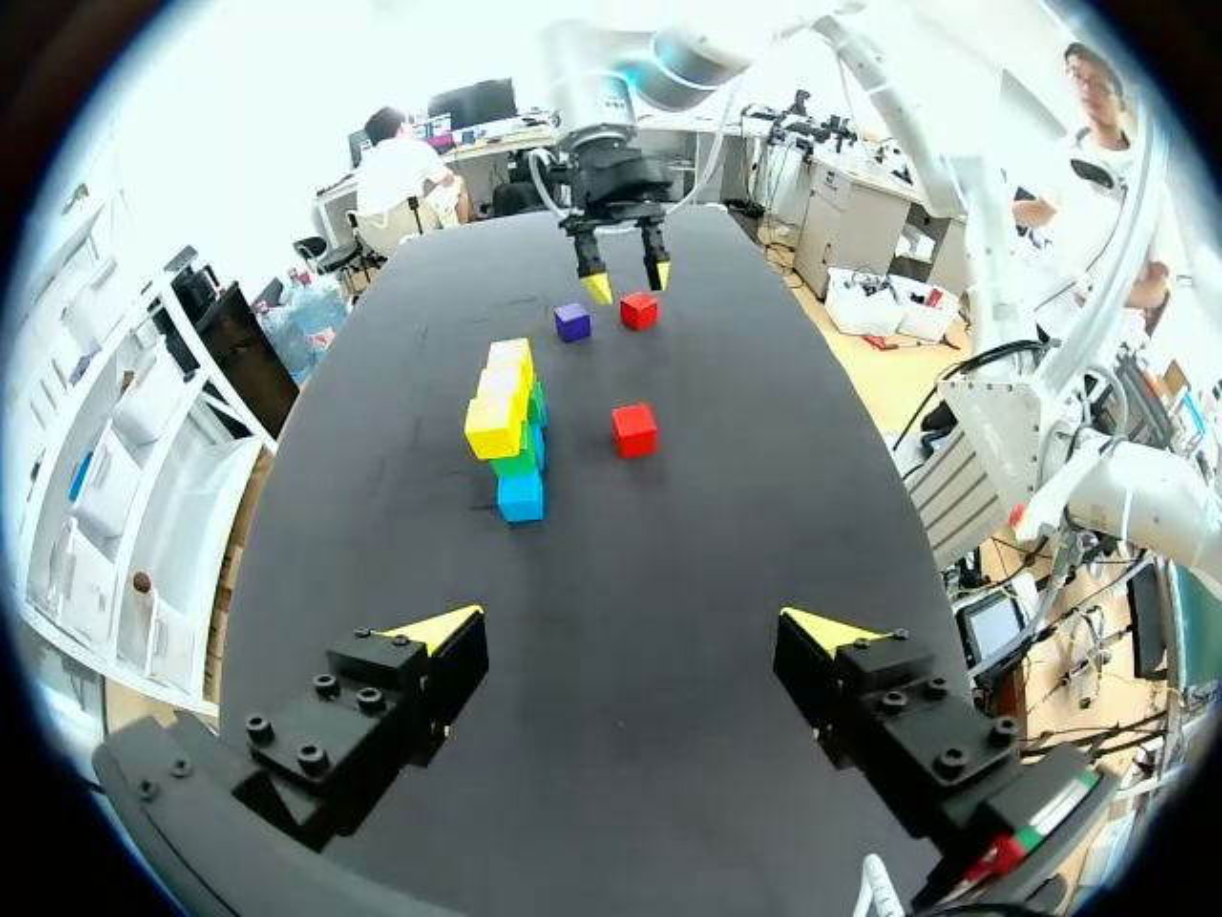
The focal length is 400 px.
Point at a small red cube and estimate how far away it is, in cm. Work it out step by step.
Location: (634, 421)
Edges: (631, 405), (639, 456)
Size in the image = √((639 - 631)² + (456 - 405)²) = 52 px
Physical size ≈ 4.3 cm
Distance from the camera = focal length × physical size / size in the image = 400 × 4.3 / 52 = 33.1 cm
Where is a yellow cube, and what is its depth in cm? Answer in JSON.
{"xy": [493, 428], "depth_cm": 25.0}
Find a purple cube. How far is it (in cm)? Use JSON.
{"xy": [569, 316], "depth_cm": 41.3}
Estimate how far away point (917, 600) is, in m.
0.261
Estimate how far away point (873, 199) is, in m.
1.344
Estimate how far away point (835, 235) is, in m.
1.561
